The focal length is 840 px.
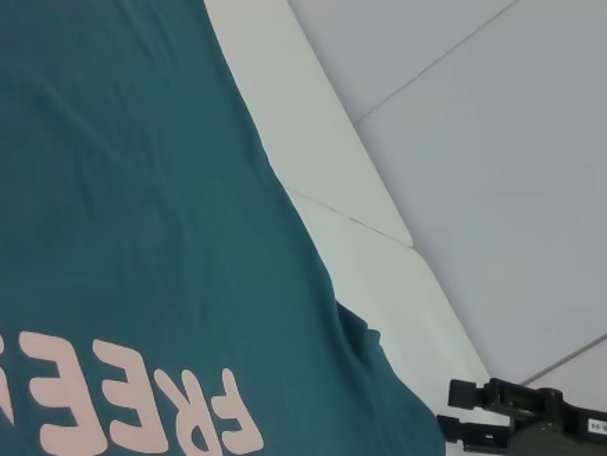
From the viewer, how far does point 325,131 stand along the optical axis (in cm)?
88.9

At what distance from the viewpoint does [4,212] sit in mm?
374

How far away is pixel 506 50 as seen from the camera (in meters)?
0.914

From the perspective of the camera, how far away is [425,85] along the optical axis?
0.964 meters

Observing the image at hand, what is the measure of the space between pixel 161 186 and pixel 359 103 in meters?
0.534

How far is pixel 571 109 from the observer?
2.849 ft

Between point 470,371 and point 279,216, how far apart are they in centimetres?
30.5

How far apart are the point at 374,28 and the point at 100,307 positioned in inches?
27.44

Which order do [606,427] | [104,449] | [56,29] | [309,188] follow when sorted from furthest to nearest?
1. [309,188]
2. [606,427]
3. [56,29]
4. [104,449]

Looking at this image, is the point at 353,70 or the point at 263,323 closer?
the point at 263,323

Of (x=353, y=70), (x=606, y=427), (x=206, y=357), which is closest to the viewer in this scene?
(x=206, y=357)

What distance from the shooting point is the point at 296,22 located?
41.23 inches

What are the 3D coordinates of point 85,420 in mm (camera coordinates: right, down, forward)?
(-86, 77, 339)

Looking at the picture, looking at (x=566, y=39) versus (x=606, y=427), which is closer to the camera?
(x=606, y=427)

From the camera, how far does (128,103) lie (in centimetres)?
54.0

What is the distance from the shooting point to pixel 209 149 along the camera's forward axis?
0.606 metres

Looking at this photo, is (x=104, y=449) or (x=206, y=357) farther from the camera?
(x=206, y=357)

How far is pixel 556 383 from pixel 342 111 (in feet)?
1.277

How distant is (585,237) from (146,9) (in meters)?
0.478

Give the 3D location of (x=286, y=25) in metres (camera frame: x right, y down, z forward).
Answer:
(-0.019, -0.238, 0.999)

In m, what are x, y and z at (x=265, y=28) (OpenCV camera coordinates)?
(-0.040, -0.215, 0.917)

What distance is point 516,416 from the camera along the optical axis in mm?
617

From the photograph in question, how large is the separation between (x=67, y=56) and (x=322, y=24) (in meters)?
0.581
